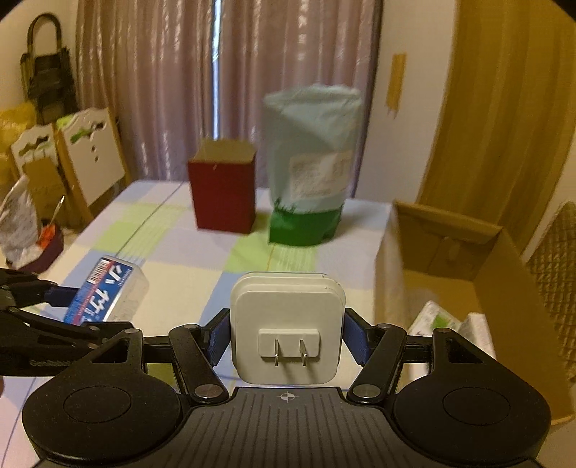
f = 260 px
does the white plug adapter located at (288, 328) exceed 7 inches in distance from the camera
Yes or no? No.
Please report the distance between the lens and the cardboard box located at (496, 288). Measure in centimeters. Maybe 34.5 centimeters.
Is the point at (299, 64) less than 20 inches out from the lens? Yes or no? No.
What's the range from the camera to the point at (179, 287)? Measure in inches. Roughly 15.5 inches from the viewpoint.
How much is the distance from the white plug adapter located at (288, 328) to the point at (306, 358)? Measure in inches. About 0.7 inches.
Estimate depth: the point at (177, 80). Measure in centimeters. 119.7 centimeters.
